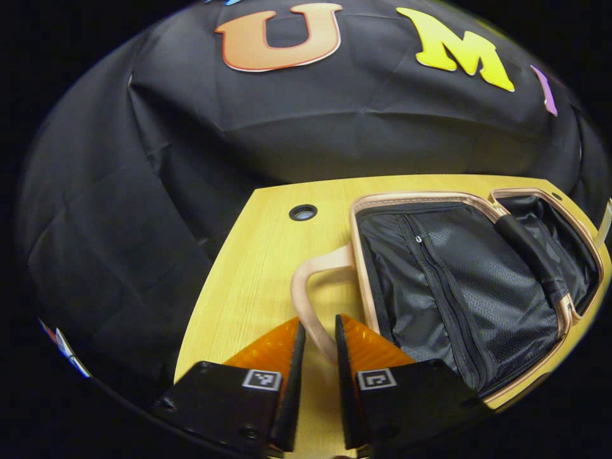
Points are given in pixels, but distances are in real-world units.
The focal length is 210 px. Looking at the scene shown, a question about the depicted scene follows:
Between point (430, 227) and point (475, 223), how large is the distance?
0.076 metres

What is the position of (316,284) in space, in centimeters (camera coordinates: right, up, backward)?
(1.1, -7.0, -22.0)

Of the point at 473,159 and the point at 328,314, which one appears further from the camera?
the point at 473,159

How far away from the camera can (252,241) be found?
0.311 m

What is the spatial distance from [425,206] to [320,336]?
22.1 centimetres

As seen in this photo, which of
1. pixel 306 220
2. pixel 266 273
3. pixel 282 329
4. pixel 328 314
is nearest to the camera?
pixel 282 329

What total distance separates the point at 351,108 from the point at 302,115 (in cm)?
9.7

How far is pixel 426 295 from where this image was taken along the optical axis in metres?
0.154

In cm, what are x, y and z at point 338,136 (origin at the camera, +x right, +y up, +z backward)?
(6.2, 21.2, -36.3)

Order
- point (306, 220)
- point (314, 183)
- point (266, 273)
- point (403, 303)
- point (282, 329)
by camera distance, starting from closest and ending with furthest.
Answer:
point (282, 329) → point (403, 303) → point (266, 273) → point (306, 220) → point (314, 183)

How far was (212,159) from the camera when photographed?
0.396m

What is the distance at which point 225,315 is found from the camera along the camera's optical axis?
203 mm

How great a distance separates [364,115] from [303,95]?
128 millimetres

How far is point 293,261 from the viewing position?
0.873 ft

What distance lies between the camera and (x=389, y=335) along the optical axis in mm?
129

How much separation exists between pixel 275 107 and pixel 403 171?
315 millimetres

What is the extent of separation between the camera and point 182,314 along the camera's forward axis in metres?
0.430

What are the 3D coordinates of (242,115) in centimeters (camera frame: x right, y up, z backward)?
(-13.4, 26.1, -33.3)

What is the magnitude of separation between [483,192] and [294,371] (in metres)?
0.489

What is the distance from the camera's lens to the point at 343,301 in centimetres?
19.6

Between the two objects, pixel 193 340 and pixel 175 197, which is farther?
pixel 175 197

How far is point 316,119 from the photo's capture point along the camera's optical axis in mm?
341
